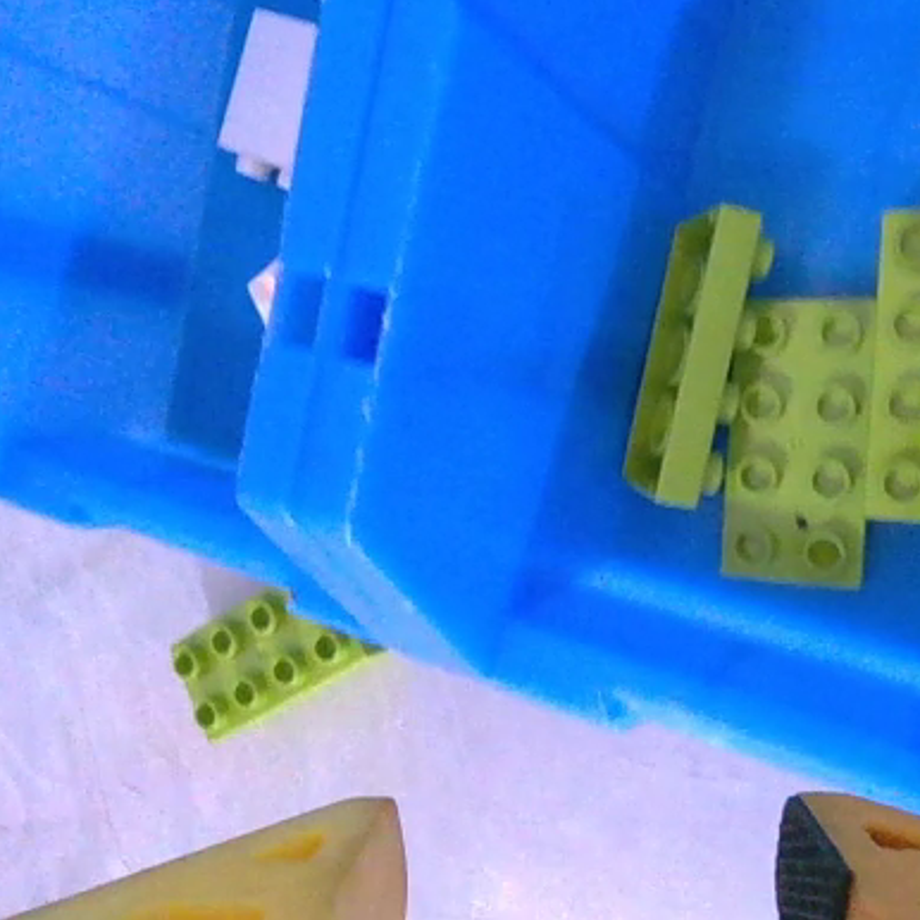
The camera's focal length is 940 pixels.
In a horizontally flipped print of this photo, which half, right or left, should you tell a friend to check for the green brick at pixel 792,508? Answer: left
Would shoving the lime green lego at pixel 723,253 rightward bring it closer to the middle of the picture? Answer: no
